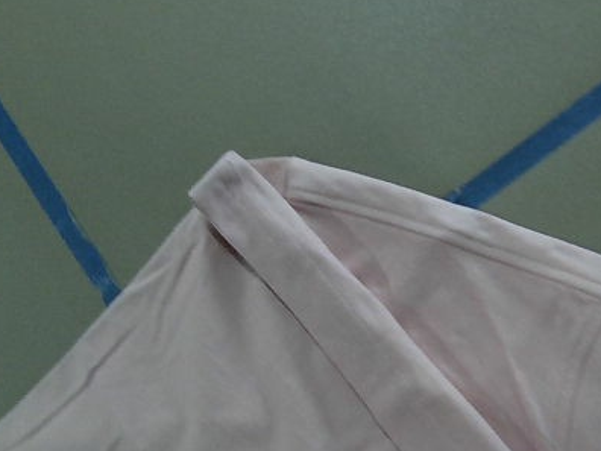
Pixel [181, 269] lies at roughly 28.9cm from the camera.
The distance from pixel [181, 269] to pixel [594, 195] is 16.2cm.
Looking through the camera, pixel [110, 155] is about 30.4cm away.
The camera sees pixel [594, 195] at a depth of 24.8cm.
